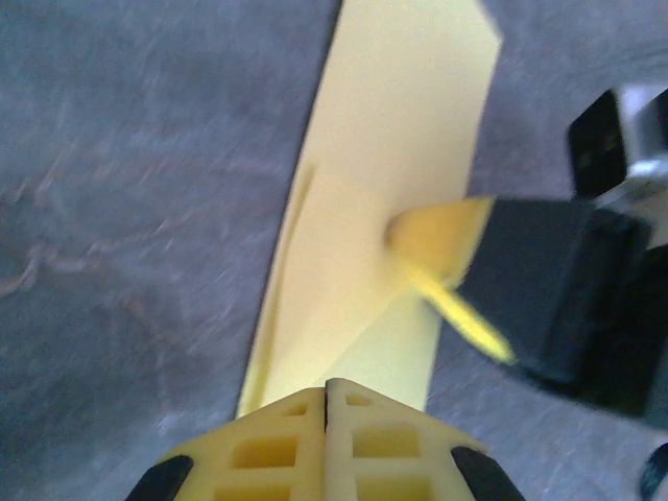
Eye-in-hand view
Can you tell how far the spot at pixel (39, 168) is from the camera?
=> 3.6 inches
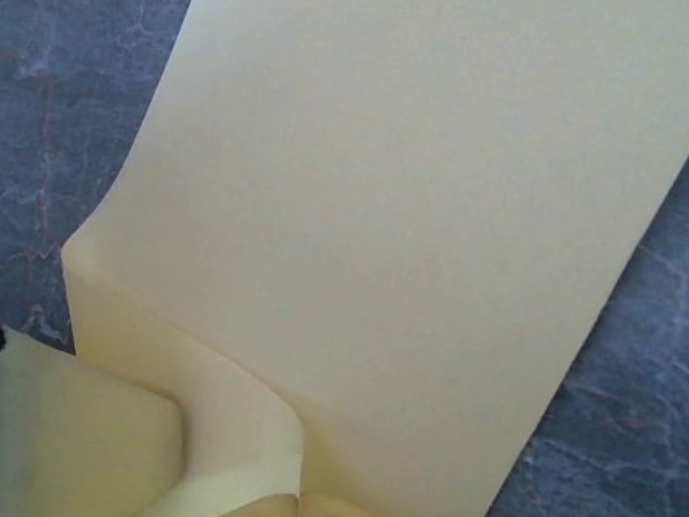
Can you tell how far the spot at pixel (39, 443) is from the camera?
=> 3.0 inches
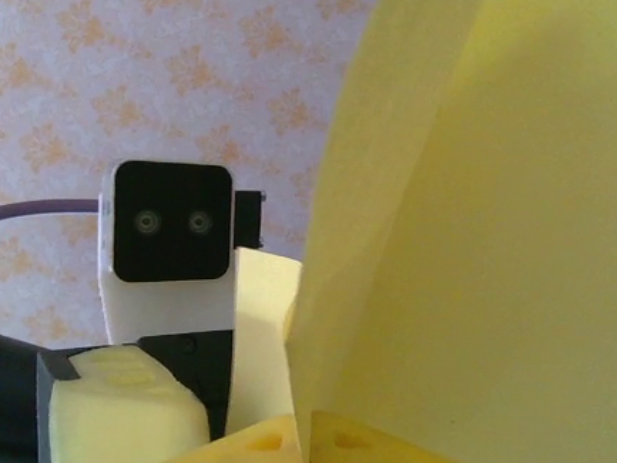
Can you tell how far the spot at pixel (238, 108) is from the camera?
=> 25.5 inches
